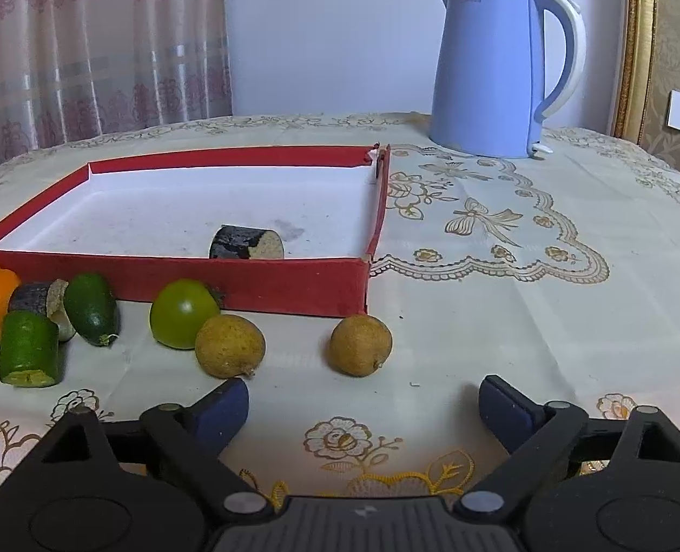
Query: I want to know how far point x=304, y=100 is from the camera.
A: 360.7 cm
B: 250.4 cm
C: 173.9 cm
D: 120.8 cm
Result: D
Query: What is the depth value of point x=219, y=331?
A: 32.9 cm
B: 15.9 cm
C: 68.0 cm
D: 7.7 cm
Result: B
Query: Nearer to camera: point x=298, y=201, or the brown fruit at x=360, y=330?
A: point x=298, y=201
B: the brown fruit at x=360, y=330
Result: B
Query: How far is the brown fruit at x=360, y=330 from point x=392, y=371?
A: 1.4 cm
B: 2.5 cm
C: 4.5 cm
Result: B
